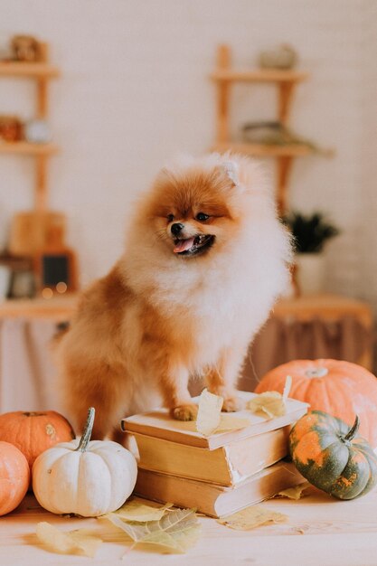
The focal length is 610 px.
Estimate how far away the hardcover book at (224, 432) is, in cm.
99.0
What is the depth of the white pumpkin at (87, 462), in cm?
90.9
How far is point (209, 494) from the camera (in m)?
0.971
